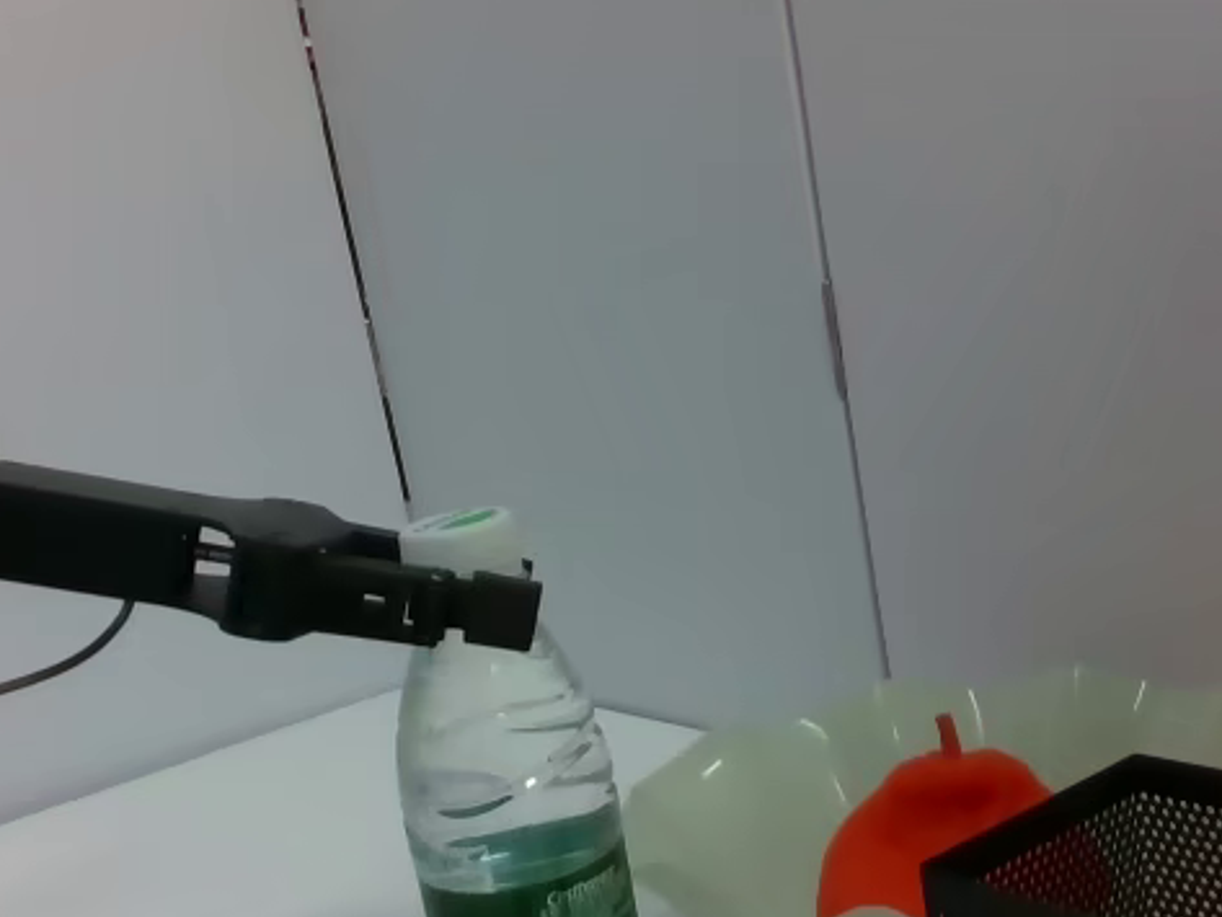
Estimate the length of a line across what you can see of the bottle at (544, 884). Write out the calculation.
True size ≈ 5.7 cm
Endpoints: (426, 904), (627, 871)
Apparent size = √((627 - 426)² + (904 - 871)²) = 204 px
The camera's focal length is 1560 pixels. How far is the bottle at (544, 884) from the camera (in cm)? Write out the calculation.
Distance from the camera = focal length × true size / apparent size = 1560 × 5.7 / 204 = 43.6 cm
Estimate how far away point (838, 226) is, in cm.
60.6
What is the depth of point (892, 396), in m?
0.609
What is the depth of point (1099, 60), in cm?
49.4
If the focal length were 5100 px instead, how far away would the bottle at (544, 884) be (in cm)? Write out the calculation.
Distance from the camera = focal length × true size / apparent size = 5100 × 5.7 / 204 = 142.5 cm
